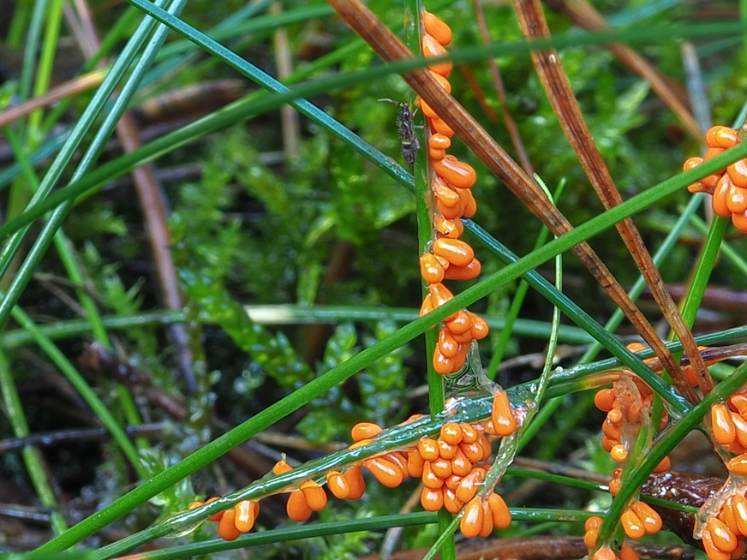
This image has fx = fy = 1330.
The image puts the cluster of orange fruiting bodies located at (446, 215) at a depth of 0.087 m.
From the viewpoint of this photo, the point at (484, 481) is 0.089 m away.
Relative to the camera, the point at (399, 453) sits at a depth of 0.092 m.
Going straight from the point at (484, 481) to the cluster of orange fruiting bodies located at (446, 215) covers 0.018 m.
In this image, the depth of the point at (498, 431) is roughly 0.088 m.
